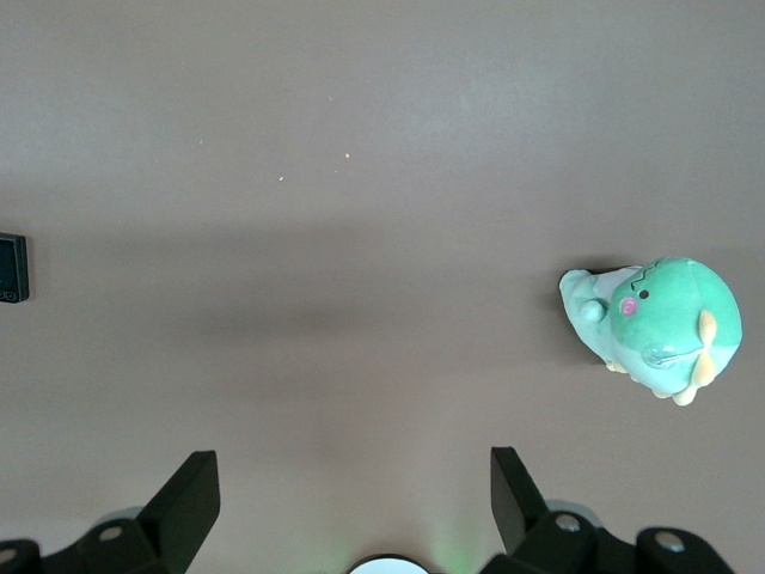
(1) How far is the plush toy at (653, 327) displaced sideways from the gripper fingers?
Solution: right 24.6 cm
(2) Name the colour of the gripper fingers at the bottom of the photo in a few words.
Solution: Black
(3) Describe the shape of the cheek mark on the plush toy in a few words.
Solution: Round
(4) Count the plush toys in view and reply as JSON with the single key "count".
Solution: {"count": 1}
